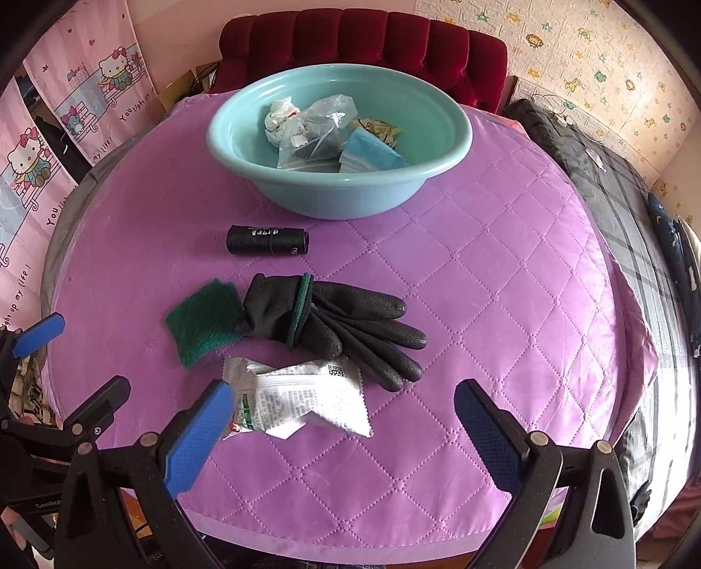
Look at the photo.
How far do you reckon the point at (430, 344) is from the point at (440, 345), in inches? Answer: 0.4 in
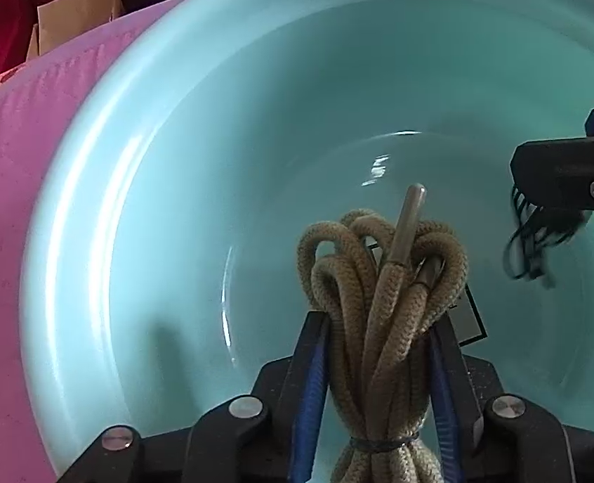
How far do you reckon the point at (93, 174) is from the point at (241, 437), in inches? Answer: 4.1 in
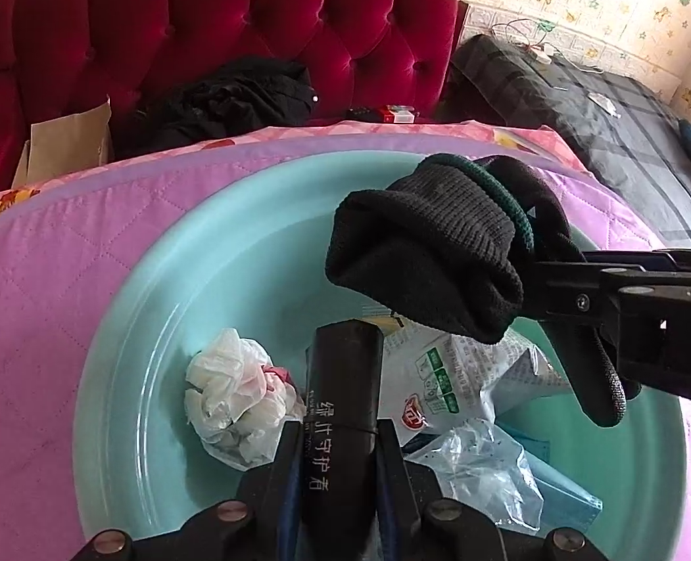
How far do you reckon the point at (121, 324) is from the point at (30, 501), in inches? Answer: 5.7 in
